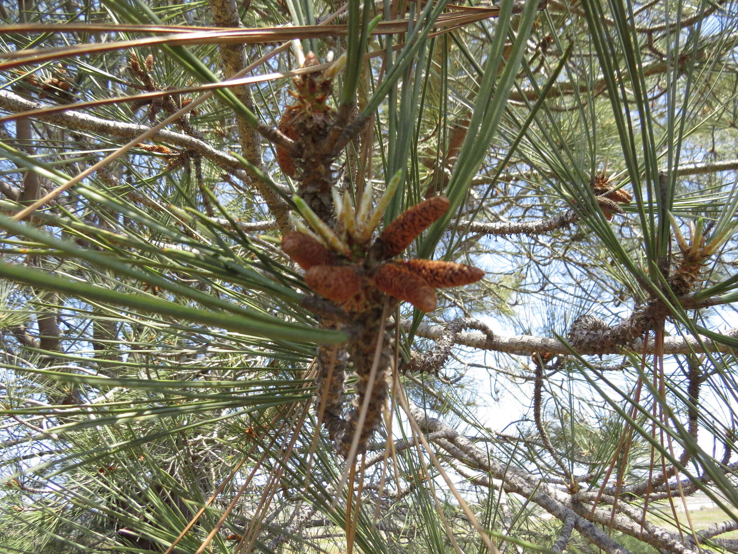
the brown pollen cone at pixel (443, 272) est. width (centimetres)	0.8
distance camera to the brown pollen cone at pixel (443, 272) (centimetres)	17.4
